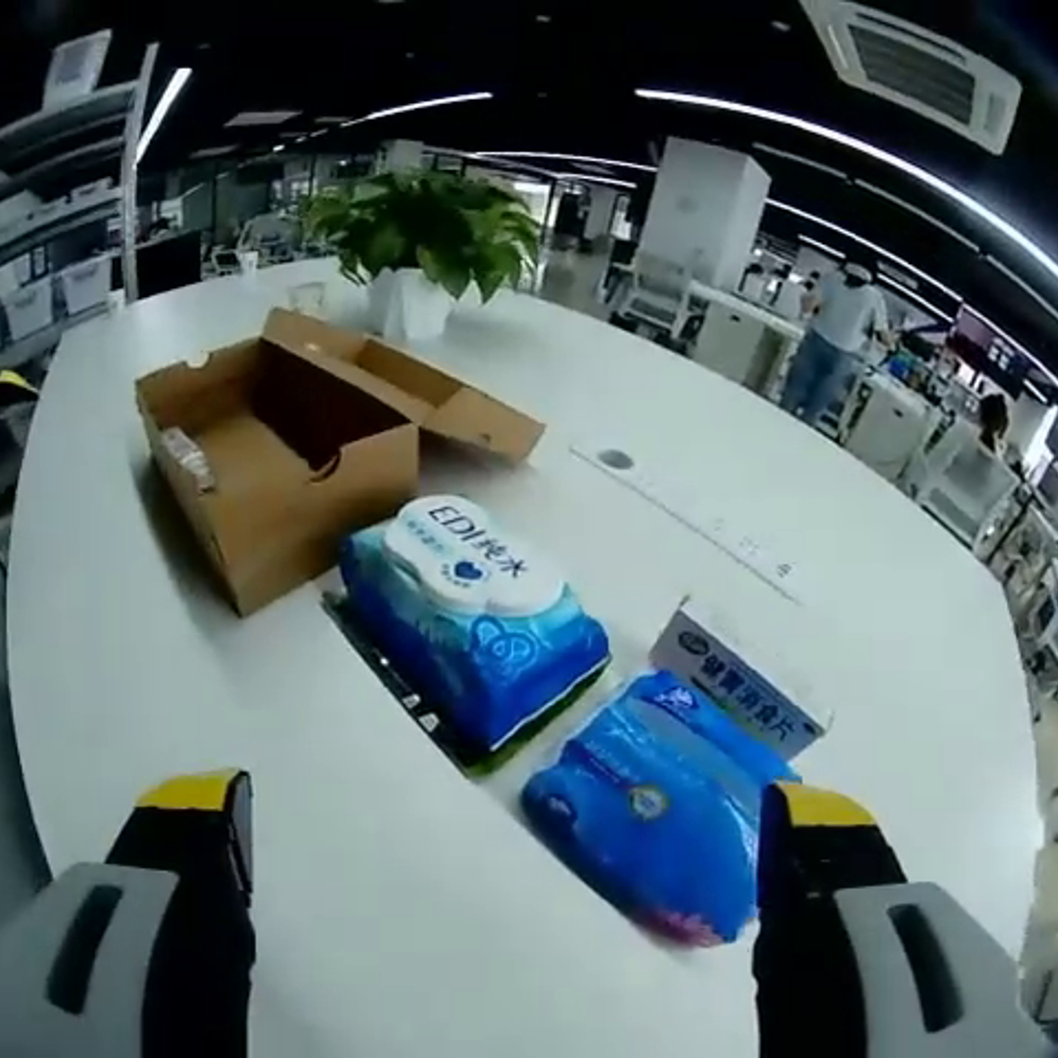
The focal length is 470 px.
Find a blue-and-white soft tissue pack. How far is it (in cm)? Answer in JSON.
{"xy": [477, 618], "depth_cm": 22.2}
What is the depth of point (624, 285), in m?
2.975
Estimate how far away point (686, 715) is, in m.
0.202
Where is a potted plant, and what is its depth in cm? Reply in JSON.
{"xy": [419, 236], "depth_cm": 54.3}
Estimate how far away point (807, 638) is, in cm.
33.9
